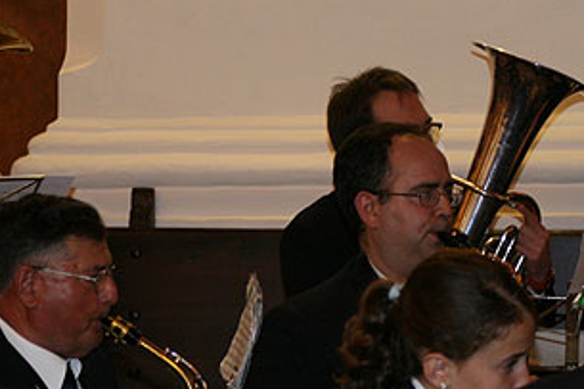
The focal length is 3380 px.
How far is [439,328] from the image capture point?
19.7 feet

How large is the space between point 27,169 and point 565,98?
2.07 meters

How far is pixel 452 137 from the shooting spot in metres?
10.9

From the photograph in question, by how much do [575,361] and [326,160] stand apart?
9.49 ft

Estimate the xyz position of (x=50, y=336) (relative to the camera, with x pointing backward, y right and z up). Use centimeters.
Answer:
(-665, -48, -28)

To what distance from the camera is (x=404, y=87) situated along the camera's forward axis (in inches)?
364

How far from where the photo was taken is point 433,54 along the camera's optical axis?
11.1 meters

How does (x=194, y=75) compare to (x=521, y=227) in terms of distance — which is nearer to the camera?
(x=521, y=227)

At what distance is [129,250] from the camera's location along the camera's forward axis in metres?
10.4

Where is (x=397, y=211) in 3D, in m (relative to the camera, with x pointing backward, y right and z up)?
(-7.49, 0.23, -0.04)

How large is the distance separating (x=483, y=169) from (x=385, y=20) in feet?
5.77

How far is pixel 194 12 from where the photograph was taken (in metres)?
11.3

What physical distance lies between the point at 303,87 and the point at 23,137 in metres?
1.61

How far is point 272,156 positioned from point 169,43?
585mm

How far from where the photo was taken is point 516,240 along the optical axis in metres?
9.01

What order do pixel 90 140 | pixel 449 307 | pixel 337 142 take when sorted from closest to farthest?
pixel 449 307 → pixel 337 142 → pixel 90 140

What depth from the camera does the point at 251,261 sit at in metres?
10.4

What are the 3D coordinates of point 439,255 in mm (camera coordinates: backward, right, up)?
(-6265, 273, -113)

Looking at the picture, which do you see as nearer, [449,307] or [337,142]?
[449,307]

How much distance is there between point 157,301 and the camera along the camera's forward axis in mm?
10351

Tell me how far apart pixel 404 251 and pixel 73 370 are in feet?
3.12

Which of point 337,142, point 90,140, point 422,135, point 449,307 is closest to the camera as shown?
point 449,307
